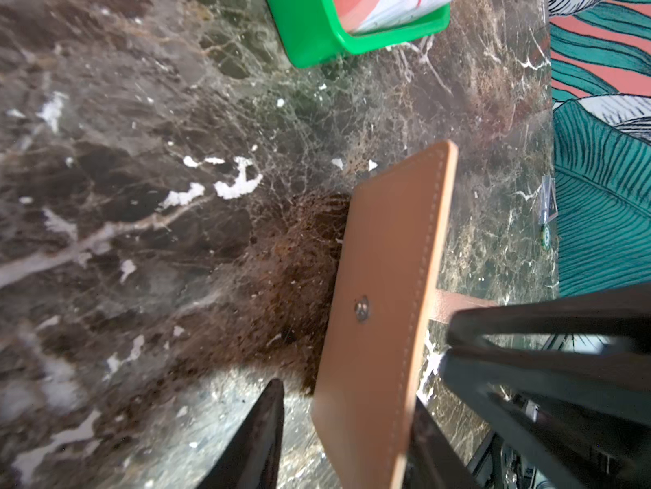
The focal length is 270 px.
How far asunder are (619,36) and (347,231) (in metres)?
0.594

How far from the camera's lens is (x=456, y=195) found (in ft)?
0.760

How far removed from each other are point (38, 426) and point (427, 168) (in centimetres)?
13.5

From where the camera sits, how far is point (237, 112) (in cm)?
11.2

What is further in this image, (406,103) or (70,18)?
(406,103)

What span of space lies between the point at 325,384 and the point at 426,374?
0.366 feet

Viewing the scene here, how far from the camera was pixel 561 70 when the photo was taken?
17.99 inches

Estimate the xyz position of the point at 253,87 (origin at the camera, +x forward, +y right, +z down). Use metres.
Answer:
(0.116, -0.030, -0.063)

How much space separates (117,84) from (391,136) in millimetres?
140

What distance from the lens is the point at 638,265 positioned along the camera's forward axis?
0.430 meters

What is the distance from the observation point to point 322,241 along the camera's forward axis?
0.464ft

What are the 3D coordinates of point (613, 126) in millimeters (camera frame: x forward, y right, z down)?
(422, 470, -180)

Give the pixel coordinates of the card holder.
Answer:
(392, 262)

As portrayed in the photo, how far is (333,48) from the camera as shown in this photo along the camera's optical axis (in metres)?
0.105

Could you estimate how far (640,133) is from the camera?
0.402 metres

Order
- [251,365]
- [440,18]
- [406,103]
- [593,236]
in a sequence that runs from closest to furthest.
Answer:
1. [251,365]
2. [440,18]
3. [406,103]
4. [593,236]

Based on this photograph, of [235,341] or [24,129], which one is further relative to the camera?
[235,341]

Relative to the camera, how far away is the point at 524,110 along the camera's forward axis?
0.340m
